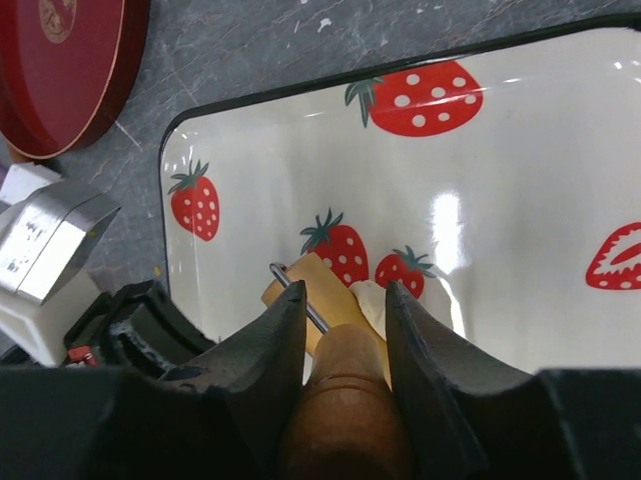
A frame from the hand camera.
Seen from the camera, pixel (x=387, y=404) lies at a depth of 9.0 cm.
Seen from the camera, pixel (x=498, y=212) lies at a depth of 22.4 cm.
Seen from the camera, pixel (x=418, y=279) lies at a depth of 25.3 cm.
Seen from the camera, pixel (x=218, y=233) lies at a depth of 34.7 cm.
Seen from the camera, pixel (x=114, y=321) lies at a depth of 18.9 cm.
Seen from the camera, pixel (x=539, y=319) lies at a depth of 21.6 cm.
